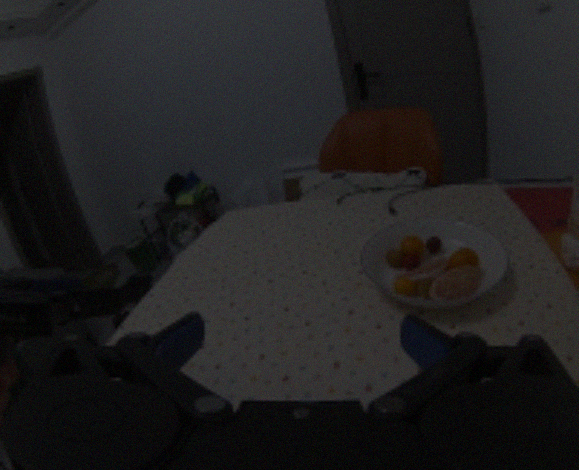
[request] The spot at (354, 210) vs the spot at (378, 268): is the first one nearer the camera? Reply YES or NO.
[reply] NO.
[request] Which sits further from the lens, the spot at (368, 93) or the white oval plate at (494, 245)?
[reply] spot at (368, 93)
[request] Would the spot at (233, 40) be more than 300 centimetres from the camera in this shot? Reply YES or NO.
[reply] NO.
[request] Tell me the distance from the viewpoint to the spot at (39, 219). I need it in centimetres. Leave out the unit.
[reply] 249.6
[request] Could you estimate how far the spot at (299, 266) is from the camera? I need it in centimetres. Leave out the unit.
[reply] 51.1
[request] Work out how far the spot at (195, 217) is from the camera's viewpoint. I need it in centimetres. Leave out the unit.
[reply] 212.7
